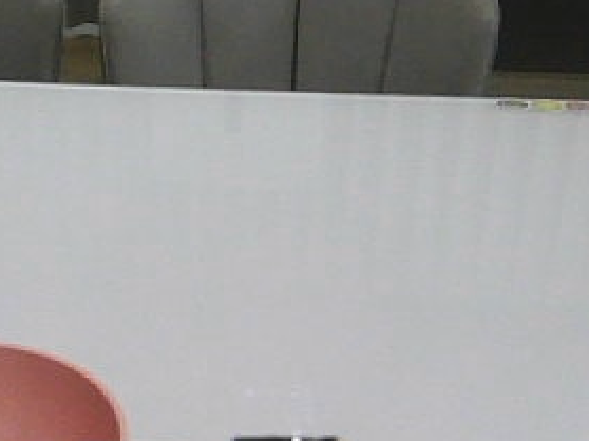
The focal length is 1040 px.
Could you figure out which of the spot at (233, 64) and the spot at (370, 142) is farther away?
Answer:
the spot at (233, 64)
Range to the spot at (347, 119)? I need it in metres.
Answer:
0.846 meters
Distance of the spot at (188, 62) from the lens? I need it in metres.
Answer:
1.302 meters
